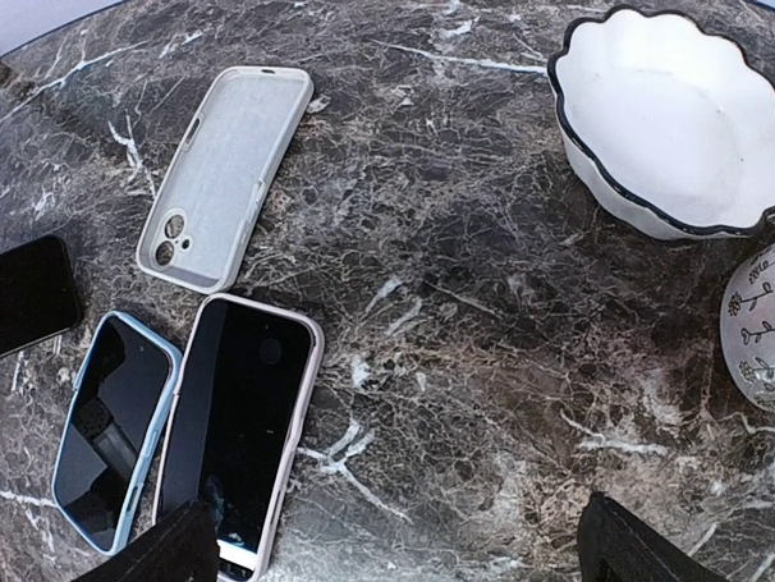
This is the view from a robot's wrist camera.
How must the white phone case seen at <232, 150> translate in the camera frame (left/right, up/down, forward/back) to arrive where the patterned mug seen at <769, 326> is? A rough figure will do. 257 millimeters to the right; 106 millimeters down; 111 millimeters back.
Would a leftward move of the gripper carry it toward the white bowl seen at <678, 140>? Nope.
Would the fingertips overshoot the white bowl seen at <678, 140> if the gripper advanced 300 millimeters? Yep.
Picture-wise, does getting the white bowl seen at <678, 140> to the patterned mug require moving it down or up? Down.
